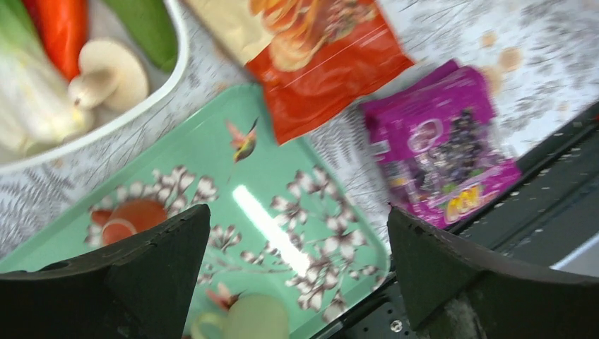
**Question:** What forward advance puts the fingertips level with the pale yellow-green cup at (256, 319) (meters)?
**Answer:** 0.012 m

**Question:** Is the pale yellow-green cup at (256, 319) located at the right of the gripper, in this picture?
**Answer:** no

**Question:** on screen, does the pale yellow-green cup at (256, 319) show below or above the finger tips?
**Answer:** below

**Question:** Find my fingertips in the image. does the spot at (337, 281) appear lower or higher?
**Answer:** lower

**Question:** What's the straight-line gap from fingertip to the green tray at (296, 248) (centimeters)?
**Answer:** 25.1 cm

